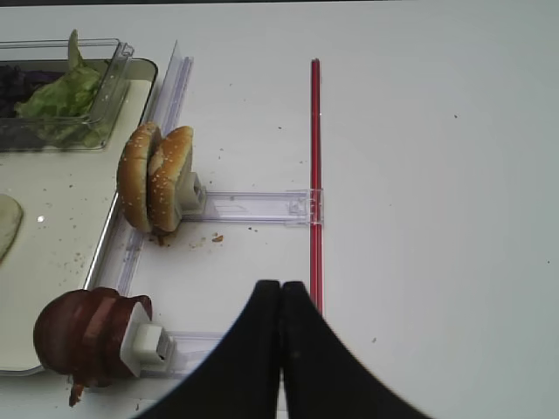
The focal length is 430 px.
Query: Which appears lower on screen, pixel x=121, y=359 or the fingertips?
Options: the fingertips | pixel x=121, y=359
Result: pixel x=121, y=359
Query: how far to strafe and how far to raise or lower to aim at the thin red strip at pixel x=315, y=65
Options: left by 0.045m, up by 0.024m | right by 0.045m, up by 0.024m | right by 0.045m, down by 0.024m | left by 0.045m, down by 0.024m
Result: right by 0.045m, up by 0.024m
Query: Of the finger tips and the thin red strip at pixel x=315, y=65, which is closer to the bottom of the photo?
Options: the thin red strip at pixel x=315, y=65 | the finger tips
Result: the finger tips
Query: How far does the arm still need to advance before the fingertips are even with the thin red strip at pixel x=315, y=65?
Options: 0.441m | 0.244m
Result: 0.441m
